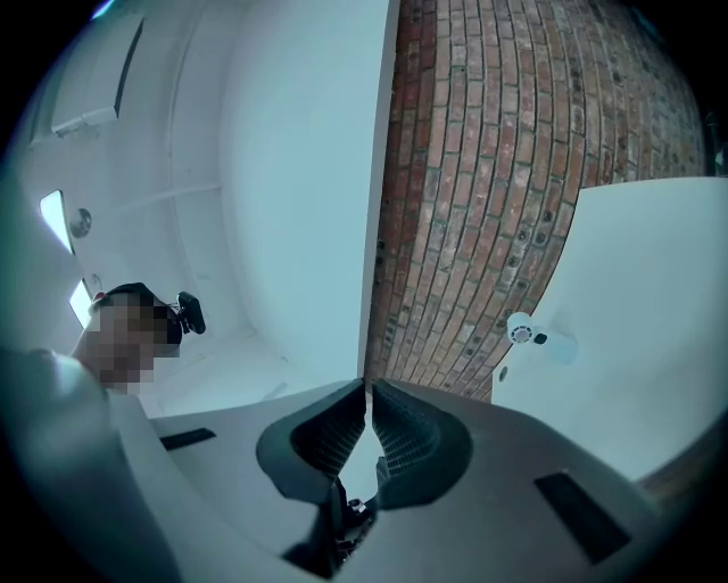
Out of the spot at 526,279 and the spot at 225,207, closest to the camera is the spot at 526,279.
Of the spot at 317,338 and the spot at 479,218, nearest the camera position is the spot at 479,218.
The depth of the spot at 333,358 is 106.7 cm.
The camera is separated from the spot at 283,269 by 99.0 cm.
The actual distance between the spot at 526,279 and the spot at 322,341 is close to 107.6 cm.
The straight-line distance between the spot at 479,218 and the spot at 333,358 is 106.7 cm.
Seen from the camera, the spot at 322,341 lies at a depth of 105.8 cm.
